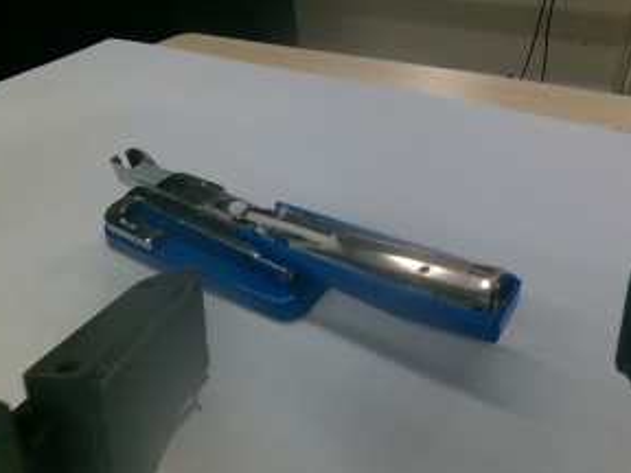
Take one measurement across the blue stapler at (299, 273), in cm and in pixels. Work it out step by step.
Actual size ≈ 4.6 cm
Endpoints: (285, 319), (319, 215)
Size in the image = √((319 - 285)² + (319 - 215)²) = 109 px
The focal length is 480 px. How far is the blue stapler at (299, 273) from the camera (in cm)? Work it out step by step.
Depth = focal length · actual size / size in the image = 480 · 4.6 / 109 = 20.3 cm
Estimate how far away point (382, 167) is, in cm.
28.9
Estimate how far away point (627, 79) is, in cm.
125.2
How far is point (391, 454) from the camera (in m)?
0.157
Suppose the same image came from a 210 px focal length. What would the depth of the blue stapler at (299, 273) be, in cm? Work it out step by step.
Depth = focal length · actual size / size in the image = 210 · 4.6 / 109 = 8.9 cm
